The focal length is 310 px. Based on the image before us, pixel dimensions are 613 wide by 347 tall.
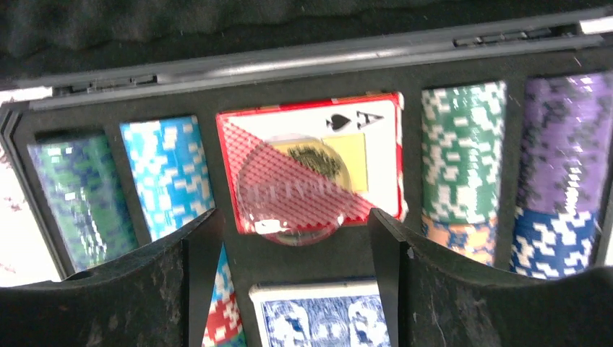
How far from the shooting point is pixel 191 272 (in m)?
0.106

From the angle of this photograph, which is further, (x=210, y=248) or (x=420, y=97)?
(x=420, y=97)

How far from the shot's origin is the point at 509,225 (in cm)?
17.6

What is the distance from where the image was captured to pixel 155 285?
82 millimetres

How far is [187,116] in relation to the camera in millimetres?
158

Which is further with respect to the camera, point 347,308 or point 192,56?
point 347,308

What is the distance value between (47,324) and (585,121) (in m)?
0.199

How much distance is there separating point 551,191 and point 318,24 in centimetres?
14.3

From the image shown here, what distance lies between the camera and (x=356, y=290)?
184mm

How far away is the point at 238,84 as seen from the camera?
0.153 metres

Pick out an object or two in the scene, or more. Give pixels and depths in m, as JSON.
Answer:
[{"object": "blue card deck", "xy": [317, 319], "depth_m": 0.192}, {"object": "red card deck", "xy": [239, 149], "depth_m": 0.158}]

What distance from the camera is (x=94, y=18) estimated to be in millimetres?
143

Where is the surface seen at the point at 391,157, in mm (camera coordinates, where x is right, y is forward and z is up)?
(42, 157, 9)

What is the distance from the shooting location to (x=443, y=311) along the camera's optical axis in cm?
6.8

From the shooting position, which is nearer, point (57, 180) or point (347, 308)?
point (57, 180)

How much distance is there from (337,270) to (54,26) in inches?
7.48

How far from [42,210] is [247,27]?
158 mm

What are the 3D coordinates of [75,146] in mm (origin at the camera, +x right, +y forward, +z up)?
(-117, 156, 15)
